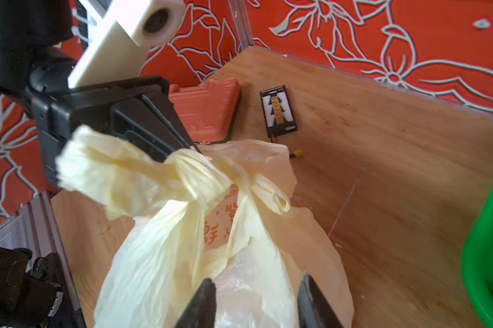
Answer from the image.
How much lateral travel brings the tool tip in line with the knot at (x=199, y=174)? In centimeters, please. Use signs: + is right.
-3.3
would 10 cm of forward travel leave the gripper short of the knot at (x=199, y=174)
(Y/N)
N
